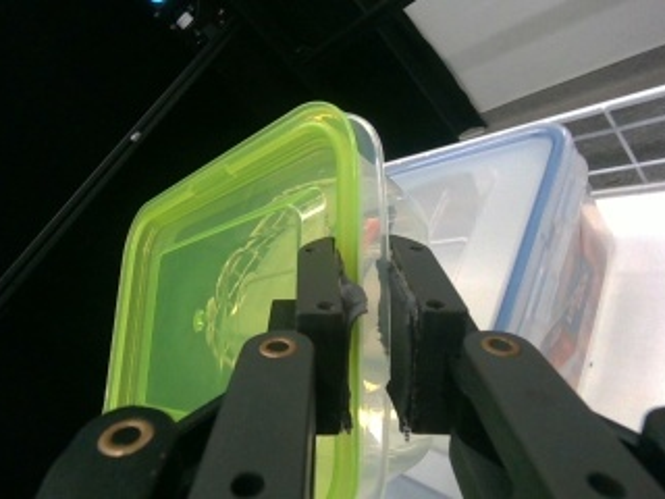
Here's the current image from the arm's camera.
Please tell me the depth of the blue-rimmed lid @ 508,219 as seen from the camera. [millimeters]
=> Approx. 176 millimeters
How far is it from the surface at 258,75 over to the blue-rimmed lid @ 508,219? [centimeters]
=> Approx. 126.4 centimeters
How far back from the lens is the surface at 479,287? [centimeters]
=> Approx. 16.5 centimeters
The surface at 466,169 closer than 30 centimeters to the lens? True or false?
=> True
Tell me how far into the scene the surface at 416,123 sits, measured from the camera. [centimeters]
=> Approx. 159.0 centimeters
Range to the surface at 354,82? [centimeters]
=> Approx. 143.7 centimeters
